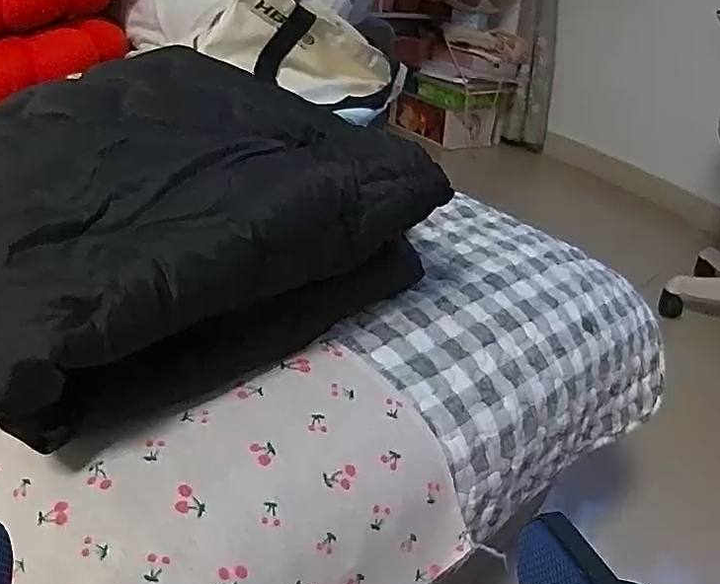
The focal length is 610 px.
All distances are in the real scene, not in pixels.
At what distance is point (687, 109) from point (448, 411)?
1.96m

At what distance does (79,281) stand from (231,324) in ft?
0.32

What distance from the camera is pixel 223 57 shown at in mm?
785

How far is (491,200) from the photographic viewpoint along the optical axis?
1734 millimetres

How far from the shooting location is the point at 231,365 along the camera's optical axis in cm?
33.6

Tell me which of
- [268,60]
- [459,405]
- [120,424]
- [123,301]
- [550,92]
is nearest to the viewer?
[123,301]

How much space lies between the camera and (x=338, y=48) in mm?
813

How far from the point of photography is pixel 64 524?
257mm

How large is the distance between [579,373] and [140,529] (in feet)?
1.17

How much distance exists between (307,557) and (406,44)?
192.2cm

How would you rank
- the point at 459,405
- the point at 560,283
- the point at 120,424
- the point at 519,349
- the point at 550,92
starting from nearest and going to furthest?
the point at 120,424 → the point at 459,405 → the point at 519,349 → the point at 560,283 → the point at 550,92

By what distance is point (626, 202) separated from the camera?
194.5cm

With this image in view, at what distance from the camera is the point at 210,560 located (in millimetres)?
258

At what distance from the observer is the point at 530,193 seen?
183.7 cm

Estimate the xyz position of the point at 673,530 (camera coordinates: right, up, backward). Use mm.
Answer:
(491, -344, -798)

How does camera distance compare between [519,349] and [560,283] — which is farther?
[560,283]

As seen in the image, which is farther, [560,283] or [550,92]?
[550,92]

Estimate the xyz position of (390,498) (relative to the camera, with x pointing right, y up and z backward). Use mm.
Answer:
(19, -113, -325)

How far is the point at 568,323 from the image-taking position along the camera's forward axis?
0.49 m

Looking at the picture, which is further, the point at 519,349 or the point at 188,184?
the point at 519,349

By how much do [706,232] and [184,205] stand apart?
6.659 ft

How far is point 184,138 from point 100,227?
0.10 meters

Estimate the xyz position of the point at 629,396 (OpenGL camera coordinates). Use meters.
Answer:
(0.268, -0.096, -0.556)
